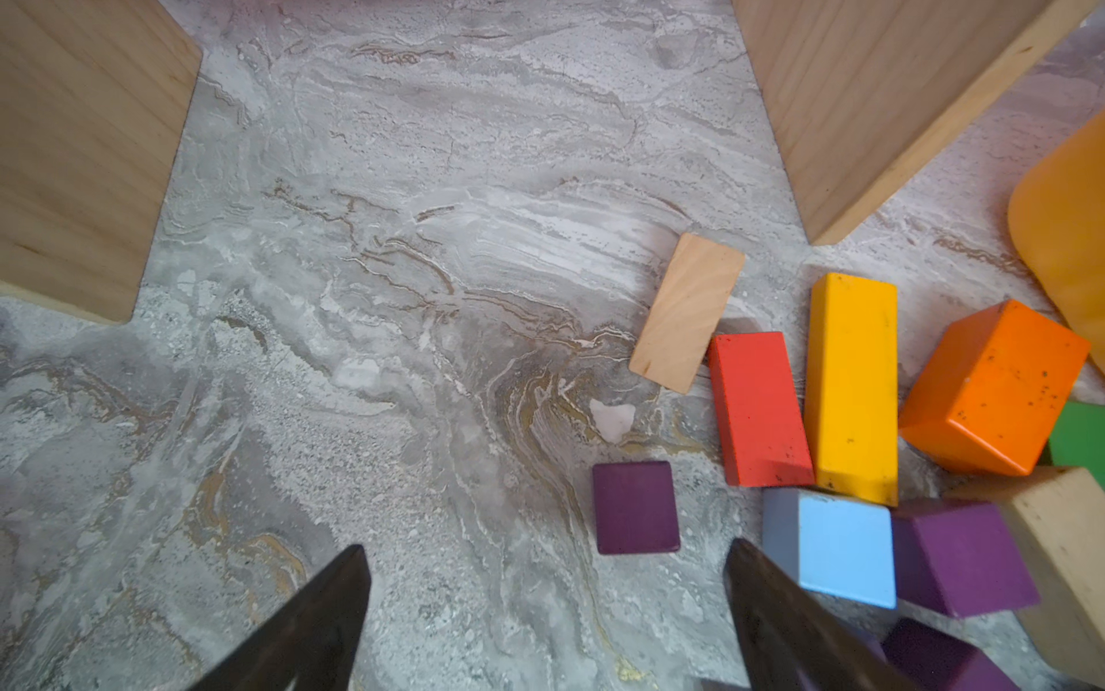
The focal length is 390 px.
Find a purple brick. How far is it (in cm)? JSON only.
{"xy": [635, 493], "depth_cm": 14.3}
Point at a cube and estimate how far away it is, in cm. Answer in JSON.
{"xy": [826, 536], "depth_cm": 13.4}
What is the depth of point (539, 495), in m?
0.174
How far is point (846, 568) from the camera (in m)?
0.131
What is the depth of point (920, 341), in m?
0.179
